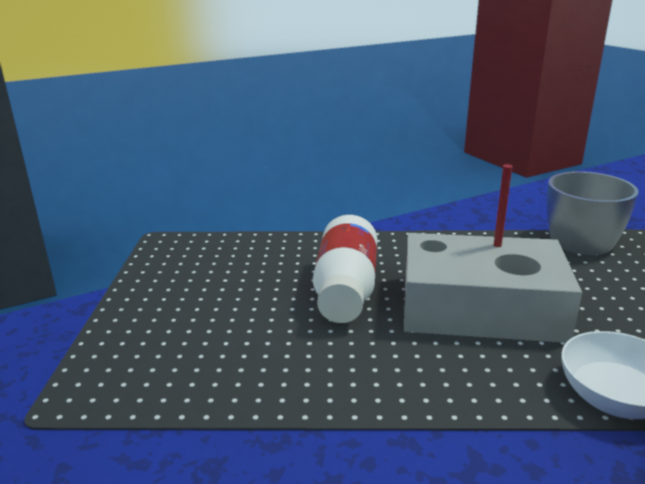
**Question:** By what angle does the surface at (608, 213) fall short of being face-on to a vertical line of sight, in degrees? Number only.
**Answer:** 86

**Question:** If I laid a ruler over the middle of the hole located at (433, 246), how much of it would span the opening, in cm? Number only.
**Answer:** 2

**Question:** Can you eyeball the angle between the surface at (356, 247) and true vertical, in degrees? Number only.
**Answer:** 67

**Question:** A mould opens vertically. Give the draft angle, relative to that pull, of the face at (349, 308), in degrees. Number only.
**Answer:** 0

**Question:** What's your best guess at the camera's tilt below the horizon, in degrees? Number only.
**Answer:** 26

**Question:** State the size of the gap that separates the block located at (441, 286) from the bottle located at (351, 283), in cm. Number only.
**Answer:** 2

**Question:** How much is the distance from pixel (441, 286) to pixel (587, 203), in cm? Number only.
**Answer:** 17

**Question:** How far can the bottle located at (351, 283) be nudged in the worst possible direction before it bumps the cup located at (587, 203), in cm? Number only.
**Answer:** 15

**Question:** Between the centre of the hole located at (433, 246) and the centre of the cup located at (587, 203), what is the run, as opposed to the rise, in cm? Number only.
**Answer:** 17

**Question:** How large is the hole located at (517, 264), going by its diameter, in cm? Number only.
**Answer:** 3

